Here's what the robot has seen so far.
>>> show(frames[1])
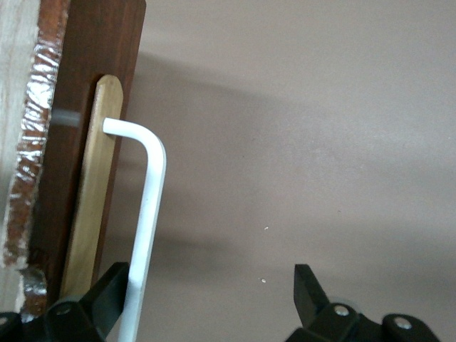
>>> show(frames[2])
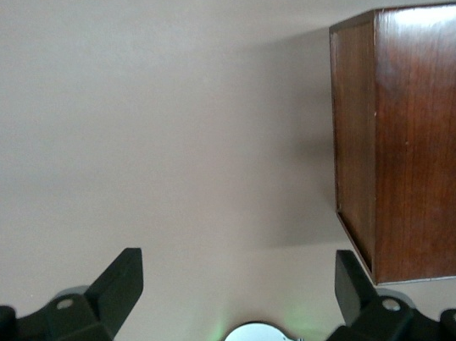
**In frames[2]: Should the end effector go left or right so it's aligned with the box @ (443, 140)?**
right

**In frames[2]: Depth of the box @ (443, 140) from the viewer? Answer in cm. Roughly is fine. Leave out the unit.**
38

